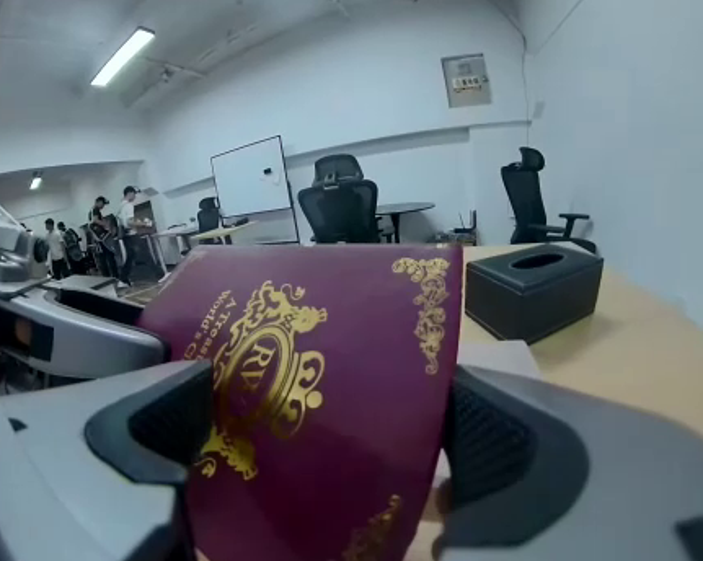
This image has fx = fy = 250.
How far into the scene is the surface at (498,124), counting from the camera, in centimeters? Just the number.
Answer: 205
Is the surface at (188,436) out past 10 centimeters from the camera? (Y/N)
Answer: N
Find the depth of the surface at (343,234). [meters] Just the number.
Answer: 1.56
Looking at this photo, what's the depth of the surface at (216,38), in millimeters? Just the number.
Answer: 1884
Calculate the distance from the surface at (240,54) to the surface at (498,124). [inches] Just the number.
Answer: 131
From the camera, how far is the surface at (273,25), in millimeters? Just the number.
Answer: 1899
